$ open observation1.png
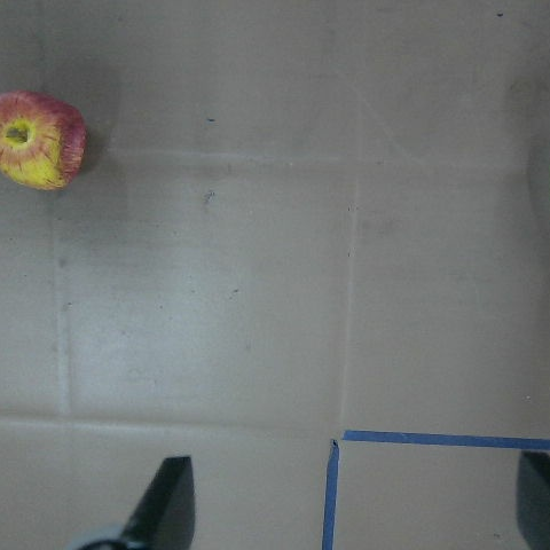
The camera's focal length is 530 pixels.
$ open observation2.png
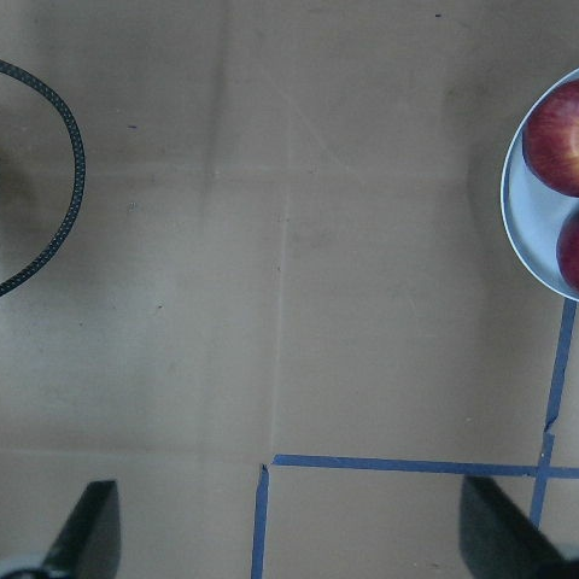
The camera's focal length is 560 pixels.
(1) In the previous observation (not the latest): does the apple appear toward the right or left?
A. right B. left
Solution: B
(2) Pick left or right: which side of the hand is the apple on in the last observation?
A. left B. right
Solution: B
